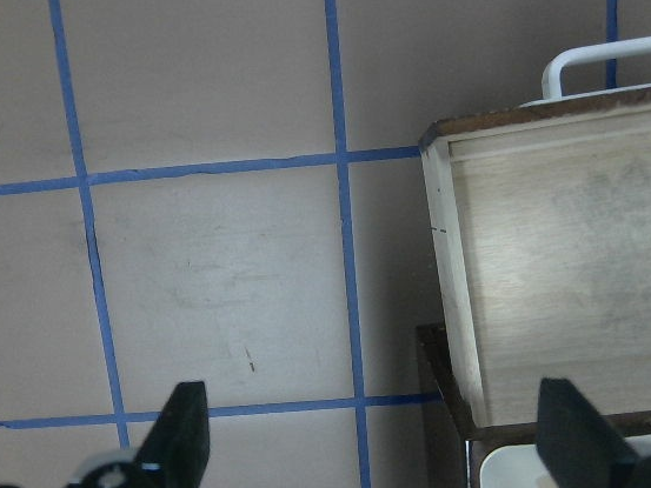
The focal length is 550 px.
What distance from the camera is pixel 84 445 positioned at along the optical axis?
55.2 centimetres

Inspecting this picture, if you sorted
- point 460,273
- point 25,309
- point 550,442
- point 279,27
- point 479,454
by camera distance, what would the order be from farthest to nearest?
point 25,309 > point 279,27 > point 460,273 > point 479,454 > point 550,442

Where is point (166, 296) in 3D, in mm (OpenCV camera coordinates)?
(-151, 50, 524)

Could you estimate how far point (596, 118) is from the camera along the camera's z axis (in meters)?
0.322

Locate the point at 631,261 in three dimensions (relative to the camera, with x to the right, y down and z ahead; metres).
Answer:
(0.215, 0.012, 0.383)

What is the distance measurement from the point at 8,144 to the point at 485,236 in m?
0.428

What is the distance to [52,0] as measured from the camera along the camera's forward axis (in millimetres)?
484

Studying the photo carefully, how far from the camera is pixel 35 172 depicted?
50.9cm

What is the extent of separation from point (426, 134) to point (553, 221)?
115mm

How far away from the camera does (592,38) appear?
474 millimetres

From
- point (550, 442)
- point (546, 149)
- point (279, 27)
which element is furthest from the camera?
point (279, 27)

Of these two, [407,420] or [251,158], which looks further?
[407,420]

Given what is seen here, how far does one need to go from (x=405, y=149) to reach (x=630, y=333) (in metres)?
0.233

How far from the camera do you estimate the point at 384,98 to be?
48.8 centimetres

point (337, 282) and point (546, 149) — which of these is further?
point (337, 282)

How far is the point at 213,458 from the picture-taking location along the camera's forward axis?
54.9cm

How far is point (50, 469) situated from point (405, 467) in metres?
0.359

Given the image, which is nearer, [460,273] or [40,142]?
[460,273]

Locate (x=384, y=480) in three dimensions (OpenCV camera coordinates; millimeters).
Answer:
(59, 237, 546)

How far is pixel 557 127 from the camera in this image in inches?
14.21

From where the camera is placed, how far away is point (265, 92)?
1.609 feet

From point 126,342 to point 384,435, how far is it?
10.50 inches

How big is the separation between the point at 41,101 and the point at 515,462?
48.0 cm
